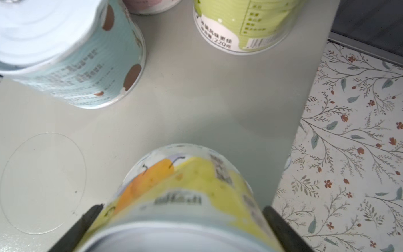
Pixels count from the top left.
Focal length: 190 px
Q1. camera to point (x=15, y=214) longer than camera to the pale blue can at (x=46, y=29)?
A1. Yes

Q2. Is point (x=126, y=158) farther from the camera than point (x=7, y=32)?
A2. Yes

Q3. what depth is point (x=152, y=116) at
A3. About 0.130 m

